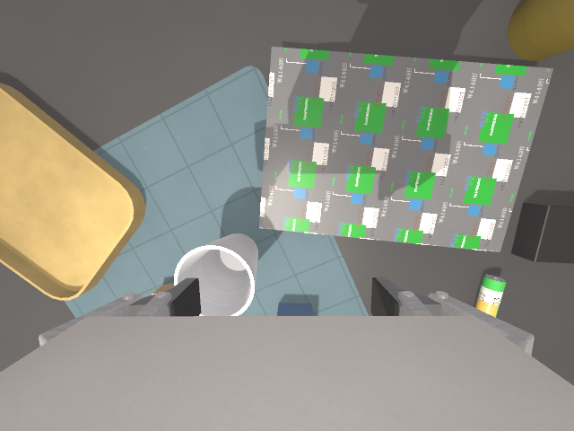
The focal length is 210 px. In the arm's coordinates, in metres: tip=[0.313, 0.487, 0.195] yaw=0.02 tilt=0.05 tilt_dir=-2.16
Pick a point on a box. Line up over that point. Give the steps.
Box: at (545, 233)
Going straight down, the gripper lands at: (290, 236)
Error right in the picture ≈ 0.252 m
Error up in the picture ≈ 0.010 m
Picture right, in the arm's axes = (cos(yaw), sin(yaw)) = (cos(0.02), sin(0.02)) = (1.000, 0.020)
Picture up, in the arm's axes = (-sin(yaw), cos(yaw)) = (-0.020, 1.000)
Move = error right × picture right + error up × picture up = 0.252 × (1.000, 0.020) + 0.010 × (-0.020, 1.000) = (0.252, 0.015) m
Goal = tip + move = (0.313, 0.487) + (0.252, 0.015) = (0.565, 0.502) m
Distance to move = √(0.252² + 0.015²) = 0.252 m
Lined up before the move (within 0.02 m)? 0.252 ≥ 0.02, so no
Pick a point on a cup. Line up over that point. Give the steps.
Cup: at (222, 274)
Going straight down, the gripper lands at: (290, 236)
Error right in the picture ≈ -0.077 m
Error up in the picture ≈ -0.037 m
Picture right, in the arm's axes = (cos(yaw), sin(yaw)) = (cos(0.02), sin(0.02)) = (1.000, 0.020)
Picture up, in the arm's axes = (-sin(yaw), cos(yaw)) = (-0.020, 1.000)
Move = error right × picture right + error up × picture up = -0.077 × (1.000, 0.020) + (-0.037) × (-0.020, 1.000) = (-0.076, -0.039) m
Goal = tip + move = (0.313, 0.487) + (-0.076, -0.039) = (0.237, 0.448) m
Distance to move = √((-0.076)² + (-0.039)²) = 0.085 m
Lined up before the move (within 0.02 m)? 0.085 ≥ 0.02, so no
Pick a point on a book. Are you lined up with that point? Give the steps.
Book: at (396, 146)
Going straight down, the gripper lands at: (290, 236)
Error right in the picture ≈ 0.101 m
Error up in the picture ≈ 0.094 m
Picture right, in the arm's axes = (cos(yaw), sin(yaw)) = (cos(0.02), sin(0.02)) = (1.000, 0.020)
Picture up, in the arm's axes = (-sin(yaw), cos(yaw)) = (-0.020, 1.000)
Move = error right × picture right + error up × picture up = 0.101 × (1.000, 0.020) + 0.094 × (-0.020, 1.000) = (0.099, 0.096) m
Goal = tip + move = (0.313, 0.487) + (0.099, 0.096) = (0.412, 0.583) m
Distance to move = √(0.099² + 0.096²) = 0.138 m
Lined up (within 0.02 m)? 0.138 ≥ 0.02, so no
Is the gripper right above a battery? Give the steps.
Battery: at (491, 294)
Going straight down, the gripper lands at: (290, 236)
Error right in the picture ≈ 0.219 m
Error up in the picture ≈ -0.062 m
Picture right, in the arm's axes = (cos(yaw), sin(yaw)) = (cos(0.02), sin(0.02)) = (1.000, 0.020)
Picture up, in the arm's axes = (-sin(yaw), cos(yaw)) = (-0.020, 1.000)
Move = error right × picture right + error up × picture up = 0.219 × (1.000, 0.020) + (-0.062) × (-0.020, 1.000) = (0.220, -0.058) m
Goal = tip + move = (0.313, 0.487) + (0.220, -0.058) = (0.533, 0.429) m
Distance to move = √(0.220² + (-0.058)²) = 0.228 m
Lined up (within 0.02 m)? 0.228 ≥ 0.02, so no
